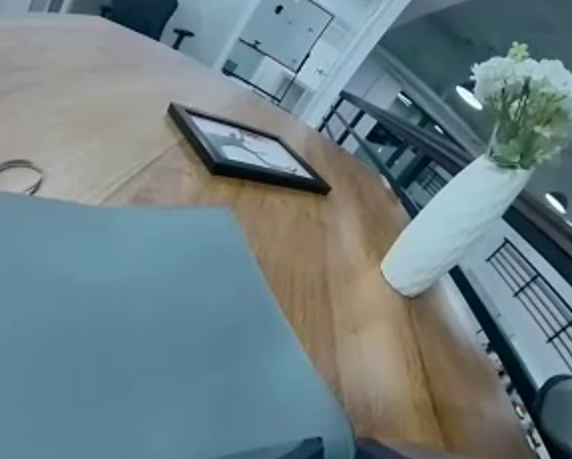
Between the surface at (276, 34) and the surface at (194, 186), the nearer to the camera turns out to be the surface at (194, 186).
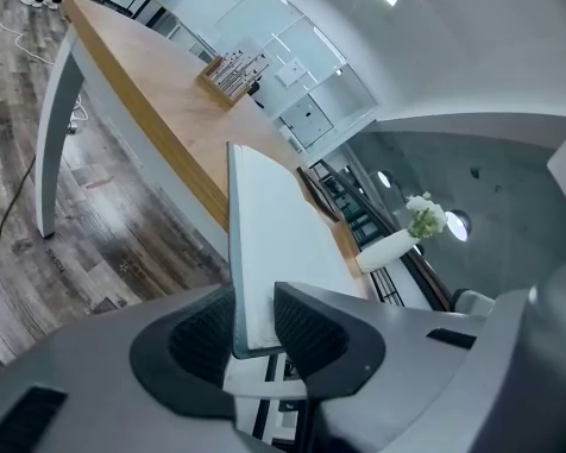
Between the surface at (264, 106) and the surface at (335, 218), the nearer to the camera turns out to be the surface at (335, 218).
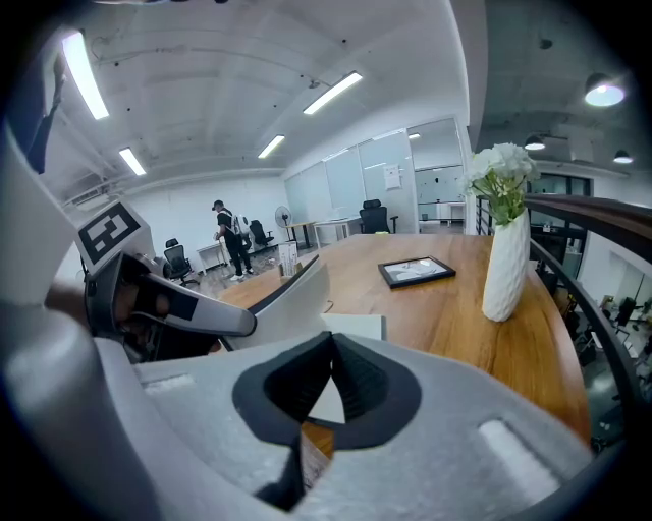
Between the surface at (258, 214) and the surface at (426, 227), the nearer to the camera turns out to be the surface at (426, 227).
